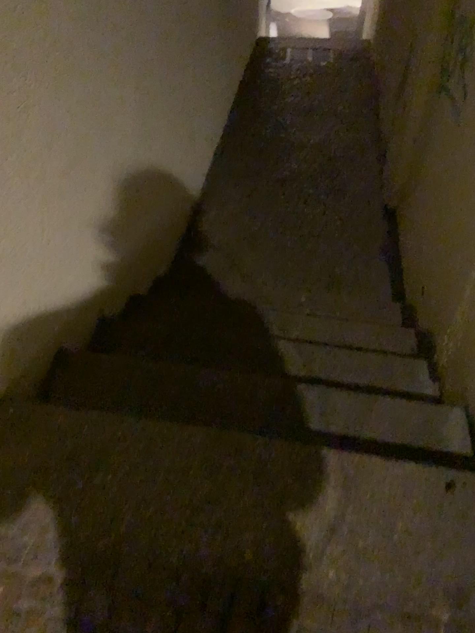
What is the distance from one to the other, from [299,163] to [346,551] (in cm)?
337

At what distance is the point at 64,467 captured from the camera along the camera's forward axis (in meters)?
1.30

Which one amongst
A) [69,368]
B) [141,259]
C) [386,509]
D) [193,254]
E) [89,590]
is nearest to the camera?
[89,590]

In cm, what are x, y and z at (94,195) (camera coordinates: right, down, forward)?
(-53, -43, 197)

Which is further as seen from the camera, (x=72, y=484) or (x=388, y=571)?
(x=72, y=484)

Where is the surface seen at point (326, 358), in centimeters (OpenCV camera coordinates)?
(35, 19, 206)

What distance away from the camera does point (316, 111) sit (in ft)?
15.8

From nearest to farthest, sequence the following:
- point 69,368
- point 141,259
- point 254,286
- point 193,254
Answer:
point 69,368 → point 141,259 → point 254,286 → point 193,254

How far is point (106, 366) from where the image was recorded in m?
1.76

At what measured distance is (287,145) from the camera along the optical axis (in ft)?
14.1

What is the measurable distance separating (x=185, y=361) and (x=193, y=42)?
229 centimetres

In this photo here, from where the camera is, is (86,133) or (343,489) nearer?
(343,489)

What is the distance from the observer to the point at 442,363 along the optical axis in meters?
2.04

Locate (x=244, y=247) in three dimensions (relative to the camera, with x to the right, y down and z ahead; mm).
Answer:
(53, -390, 3266)

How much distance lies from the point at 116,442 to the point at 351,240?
7.82 ft

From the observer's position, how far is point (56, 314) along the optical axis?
1.75 metres

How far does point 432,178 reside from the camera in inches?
98.6

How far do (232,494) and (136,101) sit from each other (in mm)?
1775

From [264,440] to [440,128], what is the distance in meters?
1.82

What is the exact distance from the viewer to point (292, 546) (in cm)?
116

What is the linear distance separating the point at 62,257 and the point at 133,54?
1040 mm

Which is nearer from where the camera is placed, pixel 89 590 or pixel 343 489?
pixel 89 590

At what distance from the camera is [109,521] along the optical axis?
1200 millimetres
